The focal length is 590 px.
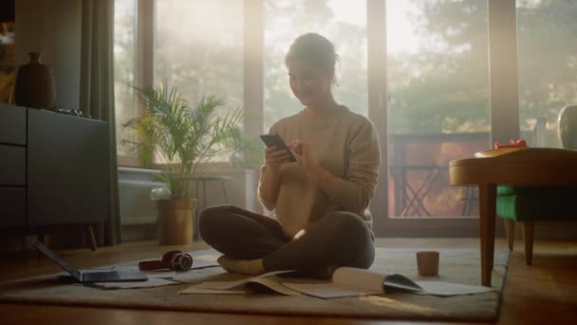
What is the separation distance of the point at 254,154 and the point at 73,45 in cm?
162

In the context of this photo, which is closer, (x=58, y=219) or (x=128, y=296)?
(x=128, y=296)

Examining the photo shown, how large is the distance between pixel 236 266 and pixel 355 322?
2.94ft

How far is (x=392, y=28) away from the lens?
16.4 ft

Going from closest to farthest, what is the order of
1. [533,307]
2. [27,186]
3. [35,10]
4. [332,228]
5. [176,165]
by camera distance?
[533,307] < [332,228] < [27,186] < [35,10] < [176,165]

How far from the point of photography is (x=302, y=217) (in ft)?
6.97

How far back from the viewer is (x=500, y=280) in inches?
80.1

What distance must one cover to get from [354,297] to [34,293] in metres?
0.97

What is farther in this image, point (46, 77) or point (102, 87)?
point (102, 87)

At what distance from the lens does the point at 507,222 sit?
3.39m

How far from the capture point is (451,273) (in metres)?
2.26

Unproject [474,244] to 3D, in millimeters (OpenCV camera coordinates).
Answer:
(1246, 548, 3936)

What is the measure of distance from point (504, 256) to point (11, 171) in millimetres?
2598

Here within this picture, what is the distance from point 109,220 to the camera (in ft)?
13.8

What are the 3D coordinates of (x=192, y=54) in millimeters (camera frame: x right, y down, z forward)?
(-892, -998, 5457)

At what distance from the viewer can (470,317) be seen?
1348 mm

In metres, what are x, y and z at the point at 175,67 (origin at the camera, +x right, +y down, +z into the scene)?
(-1.06, -0.88, 5.50)

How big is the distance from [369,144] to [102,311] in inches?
42.6

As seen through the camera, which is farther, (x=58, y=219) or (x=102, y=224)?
(x=102, y=224)

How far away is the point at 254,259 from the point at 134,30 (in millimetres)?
3969

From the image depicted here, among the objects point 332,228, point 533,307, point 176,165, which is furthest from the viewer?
point 176,165

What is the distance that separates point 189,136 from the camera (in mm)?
4473

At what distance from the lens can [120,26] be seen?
5.21 meters
